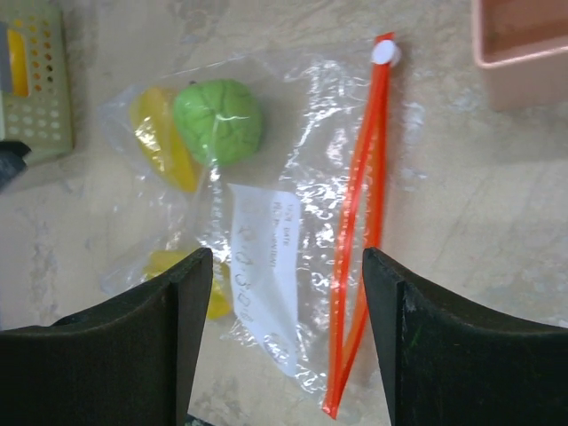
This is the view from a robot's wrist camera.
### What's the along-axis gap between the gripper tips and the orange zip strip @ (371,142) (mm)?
Close to 97 millimetres.

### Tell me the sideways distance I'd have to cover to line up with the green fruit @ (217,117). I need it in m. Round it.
About 0.05 metres to the left.

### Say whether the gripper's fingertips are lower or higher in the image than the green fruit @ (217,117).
The gripper's fingertips are lower in the image.

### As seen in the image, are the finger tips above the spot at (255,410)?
Yes.

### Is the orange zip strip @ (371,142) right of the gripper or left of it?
It's right for the orange zip strip @ (371,142).

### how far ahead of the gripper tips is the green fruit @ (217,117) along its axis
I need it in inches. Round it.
Approximately 5 inches.

